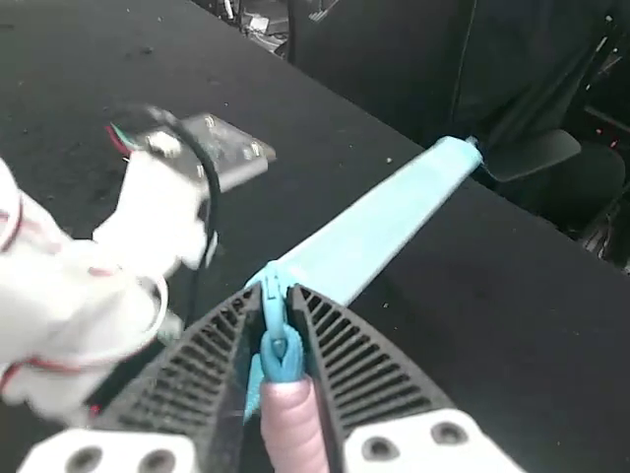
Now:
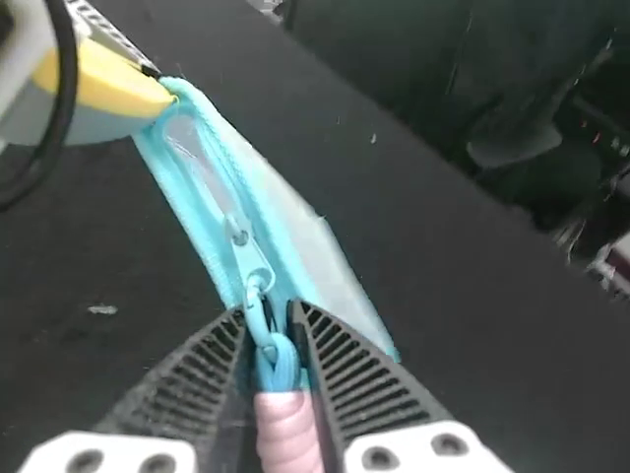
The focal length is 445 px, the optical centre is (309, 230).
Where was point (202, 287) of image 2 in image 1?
hidden
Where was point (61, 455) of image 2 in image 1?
on the gripper
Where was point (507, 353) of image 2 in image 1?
[576, 410]
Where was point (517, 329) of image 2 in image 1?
[583, 382]
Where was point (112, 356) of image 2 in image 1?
hidden
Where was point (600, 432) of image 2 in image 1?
out of view
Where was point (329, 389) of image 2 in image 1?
on the gripper
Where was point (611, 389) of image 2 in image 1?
out of view
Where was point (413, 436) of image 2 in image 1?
on the gripper
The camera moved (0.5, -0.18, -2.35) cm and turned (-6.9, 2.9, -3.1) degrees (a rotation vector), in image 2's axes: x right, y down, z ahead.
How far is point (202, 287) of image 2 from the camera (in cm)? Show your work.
In image 1: hidden, so can't triangulate
Depth ≈ 30.6 cm
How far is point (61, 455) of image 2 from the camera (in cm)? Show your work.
In image 1: it moves with the camera, so can't triangulate
Depth ≈ 7.0 cm
